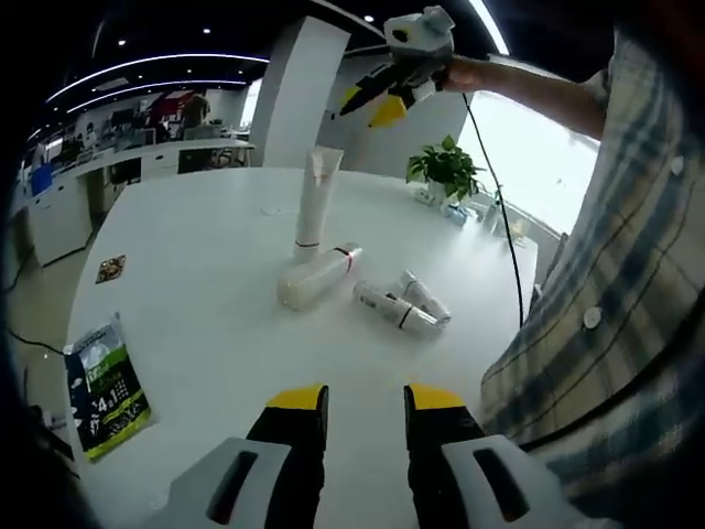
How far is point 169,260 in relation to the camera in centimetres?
27.6

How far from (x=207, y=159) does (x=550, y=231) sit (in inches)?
156.70

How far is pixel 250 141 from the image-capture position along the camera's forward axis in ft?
7.635

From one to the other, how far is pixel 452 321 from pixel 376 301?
0.136 meters

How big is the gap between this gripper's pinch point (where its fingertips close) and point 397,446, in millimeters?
116

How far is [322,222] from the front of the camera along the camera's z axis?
1.142 feet

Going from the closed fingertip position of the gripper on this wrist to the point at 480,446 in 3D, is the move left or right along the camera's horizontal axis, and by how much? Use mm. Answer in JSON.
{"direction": "right", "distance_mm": 39}

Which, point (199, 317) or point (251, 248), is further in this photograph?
point (251, 248)

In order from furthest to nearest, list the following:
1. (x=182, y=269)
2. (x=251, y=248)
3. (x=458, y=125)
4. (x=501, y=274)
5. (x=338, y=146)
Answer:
(x=338, y=146) → (x=458, y=125) → (x=501, y=274) → (x=251, y=248) → (x=182, y=269)

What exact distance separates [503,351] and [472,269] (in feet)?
0.922

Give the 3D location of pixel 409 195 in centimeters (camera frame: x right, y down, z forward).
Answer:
(24.1, -43.4, 114.5)

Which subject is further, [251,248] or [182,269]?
[251,248]

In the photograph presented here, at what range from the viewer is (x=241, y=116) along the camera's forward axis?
416.1 centimetres

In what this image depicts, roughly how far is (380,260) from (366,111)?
311.1cm

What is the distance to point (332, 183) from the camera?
0.322 m

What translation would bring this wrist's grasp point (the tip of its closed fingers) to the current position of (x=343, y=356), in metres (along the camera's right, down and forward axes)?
(-0.019, 0.034, 0.120)

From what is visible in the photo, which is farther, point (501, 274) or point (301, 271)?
point (501, 274)

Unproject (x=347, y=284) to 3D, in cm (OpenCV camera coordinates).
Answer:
(-2.3, 0.9, 35.4)

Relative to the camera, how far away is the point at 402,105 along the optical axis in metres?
0.203

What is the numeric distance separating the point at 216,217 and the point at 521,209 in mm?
2395

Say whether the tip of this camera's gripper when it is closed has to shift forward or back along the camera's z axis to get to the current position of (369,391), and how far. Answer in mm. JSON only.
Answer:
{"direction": "forward", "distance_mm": 91}

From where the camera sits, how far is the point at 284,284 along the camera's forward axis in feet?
0.883

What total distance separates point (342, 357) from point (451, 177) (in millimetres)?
1036

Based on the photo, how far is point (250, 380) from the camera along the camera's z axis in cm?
18.6

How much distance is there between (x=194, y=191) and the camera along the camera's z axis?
20.86 inches

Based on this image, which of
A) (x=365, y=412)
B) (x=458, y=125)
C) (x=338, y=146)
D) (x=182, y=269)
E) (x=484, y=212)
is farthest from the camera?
(x=338, y=146)

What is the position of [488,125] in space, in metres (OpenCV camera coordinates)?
(1.328, -1.626, 1.793)
